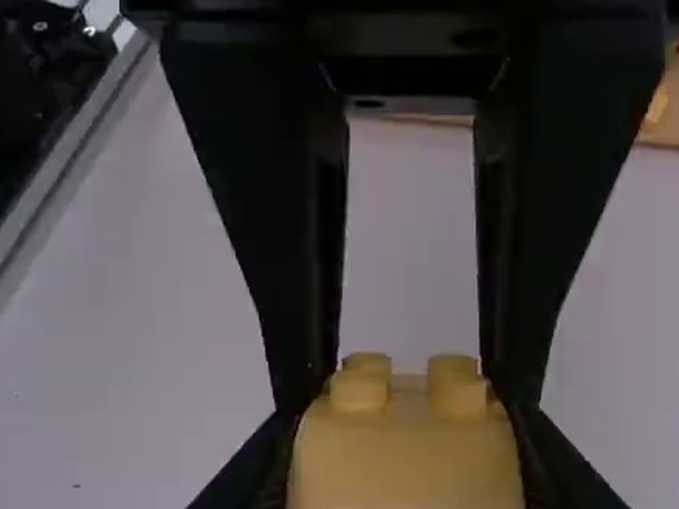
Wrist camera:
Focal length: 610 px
Euclidean distance to the block at (405, 500) from fingertips - 2cm
